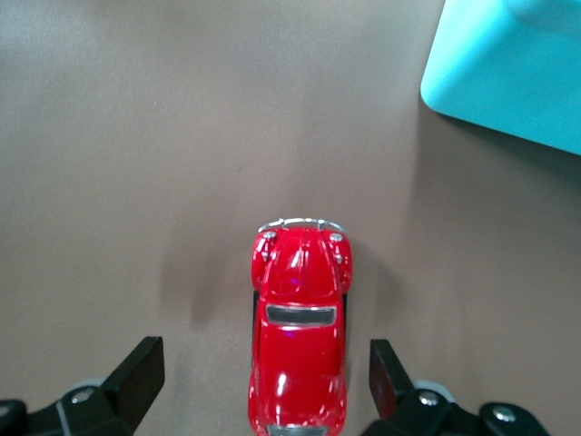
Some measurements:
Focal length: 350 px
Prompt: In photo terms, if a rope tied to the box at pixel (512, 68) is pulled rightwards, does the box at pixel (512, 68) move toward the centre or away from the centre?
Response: Away from the centre.

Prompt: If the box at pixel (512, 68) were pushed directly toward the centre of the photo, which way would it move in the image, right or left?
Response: Left.

